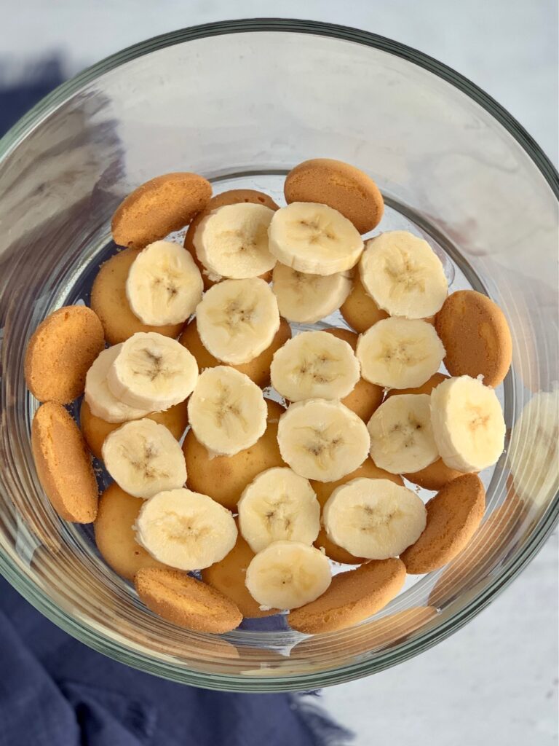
For the log: distance between the golden brown cookie at pixel x=438, y=467 and the banana slice at pixel x=374, y=518?
A: 16mm
B: 4mm
C: 30mm
D: 8mm
C
What's the distance from my viewpoint to the golden brown cookie at pixel x=438, y=467?
A: 467mm
B: 243mm
A
Tell me how far into the scene the banana slice at pixel x=374, y=518 sits, measured from the camera.
A: 458mm
B: 270mm
A
